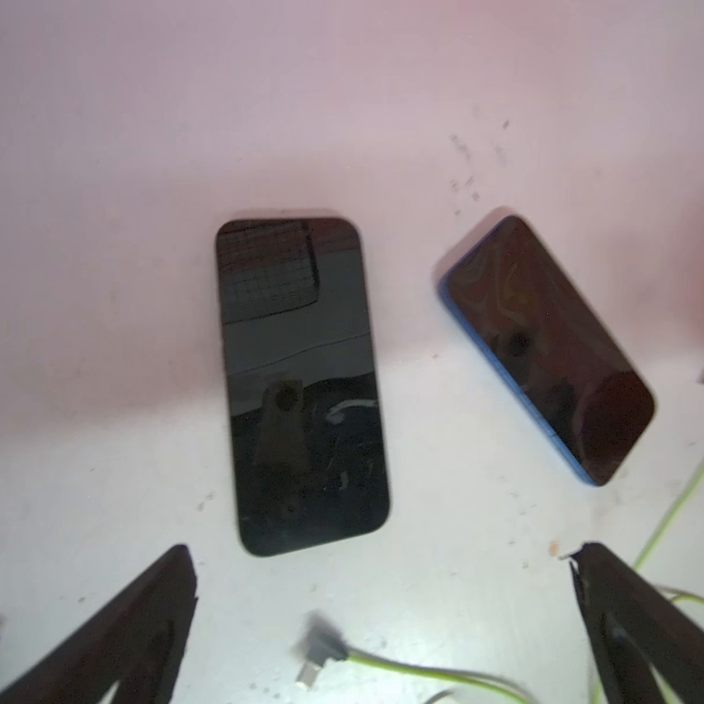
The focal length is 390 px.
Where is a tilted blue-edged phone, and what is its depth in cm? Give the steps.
Pixel: (548, 347)
Endpoints: (472, 246), (630, 450)
Apparent size = sqrt((630 - 472)^2 + (450 - 246)^2) = 258 px
True size: about 14.9 cm
Distance = focal length * true size / apparent size = 390 * 14.9 / 258 = 22.5 cm
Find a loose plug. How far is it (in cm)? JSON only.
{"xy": [325, 646], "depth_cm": 18.1}
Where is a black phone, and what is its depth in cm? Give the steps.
Pixel: (304, 385)
Endpoints: (226, 390), (375, 376)
Apparent size = sqrt((375 - 226)^2 + (390 - 376)^2) = 150 px
True size: about 7.2 cm
Distance = focal length * true size / apparent size = 390 * 7.2 / 150 = 18.7 cm
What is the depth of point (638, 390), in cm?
24.5
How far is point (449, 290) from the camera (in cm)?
22.0
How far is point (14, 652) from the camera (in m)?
0.153
